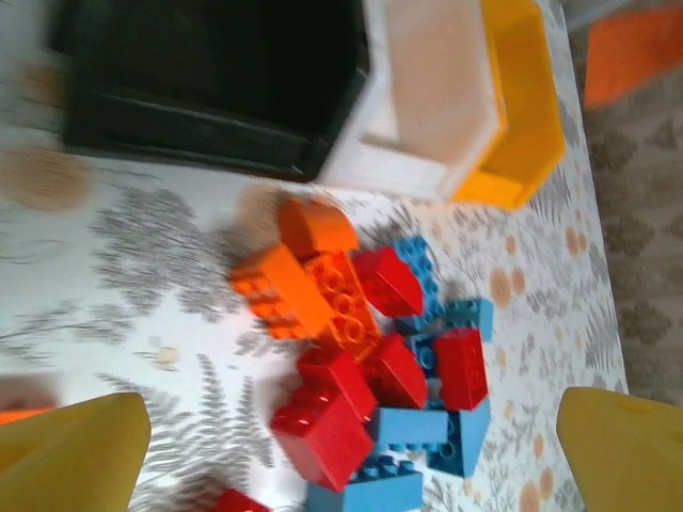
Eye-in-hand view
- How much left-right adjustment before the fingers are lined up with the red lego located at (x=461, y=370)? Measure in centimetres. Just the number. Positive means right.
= 7.3
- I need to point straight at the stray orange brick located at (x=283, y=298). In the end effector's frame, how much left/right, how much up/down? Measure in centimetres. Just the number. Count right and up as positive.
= [-3.2, -3.3]
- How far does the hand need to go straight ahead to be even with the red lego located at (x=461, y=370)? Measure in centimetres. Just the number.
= 13.9
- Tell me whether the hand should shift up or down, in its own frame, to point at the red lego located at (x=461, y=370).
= down
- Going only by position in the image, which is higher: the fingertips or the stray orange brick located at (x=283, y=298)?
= the stray orange brick located at (x=283, y=298)
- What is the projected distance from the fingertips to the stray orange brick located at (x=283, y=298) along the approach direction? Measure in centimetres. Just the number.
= 10.2
